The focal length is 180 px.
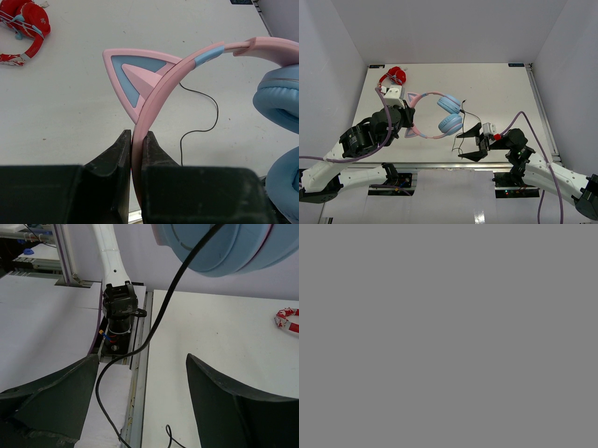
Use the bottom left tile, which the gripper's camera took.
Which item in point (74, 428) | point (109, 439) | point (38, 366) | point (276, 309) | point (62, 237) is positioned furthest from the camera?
point (276, 309)

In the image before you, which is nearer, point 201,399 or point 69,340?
point 201,399

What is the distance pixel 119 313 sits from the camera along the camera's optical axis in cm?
44.7

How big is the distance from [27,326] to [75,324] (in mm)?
144

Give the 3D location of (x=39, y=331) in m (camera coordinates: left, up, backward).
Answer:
(0.325, 0.021, -0.533)

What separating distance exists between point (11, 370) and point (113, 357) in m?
0.24

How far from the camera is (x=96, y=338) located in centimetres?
52.4

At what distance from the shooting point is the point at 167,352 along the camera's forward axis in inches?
19.49

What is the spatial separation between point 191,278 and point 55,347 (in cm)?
56.4

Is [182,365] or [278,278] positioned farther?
[278,278]

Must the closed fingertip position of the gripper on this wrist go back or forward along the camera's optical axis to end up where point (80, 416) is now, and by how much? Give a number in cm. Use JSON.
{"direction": "back", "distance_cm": 3.8}

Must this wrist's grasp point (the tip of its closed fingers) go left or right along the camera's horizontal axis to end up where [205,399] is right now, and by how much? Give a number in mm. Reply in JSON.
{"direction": "right", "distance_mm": 38}

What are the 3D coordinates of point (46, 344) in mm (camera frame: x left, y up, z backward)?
(283, -15, -496)

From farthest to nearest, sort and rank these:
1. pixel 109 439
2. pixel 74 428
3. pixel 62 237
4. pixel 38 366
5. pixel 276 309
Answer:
pixel 276 309 > pixel 62 237 > pixel 38 366 > pixel 109 439 > pixel 74 428

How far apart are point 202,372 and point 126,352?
38.8 centimetres

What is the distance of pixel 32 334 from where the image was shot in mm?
521

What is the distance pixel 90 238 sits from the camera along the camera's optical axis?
661 millimetres

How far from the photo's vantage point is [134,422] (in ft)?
1.17

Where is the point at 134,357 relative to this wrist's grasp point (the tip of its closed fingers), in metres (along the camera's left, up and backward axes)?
(0.034, -0.032, -0.335)

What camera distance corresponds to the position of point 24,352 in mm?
470

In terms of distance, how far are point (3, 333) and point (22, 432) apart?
1.940 ft

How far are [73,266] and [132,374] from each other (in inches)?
21.08

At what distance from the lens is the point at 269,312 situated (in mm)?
670

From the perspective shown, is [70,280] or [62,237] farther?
[70,280]

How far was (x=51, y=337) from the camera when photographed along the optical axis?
51.9cm

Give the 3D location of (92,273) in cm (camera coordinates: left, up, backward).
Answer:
(23.5, 27.1, -75.1)

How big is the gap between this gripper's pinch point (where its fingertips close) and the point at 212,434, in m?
0.08
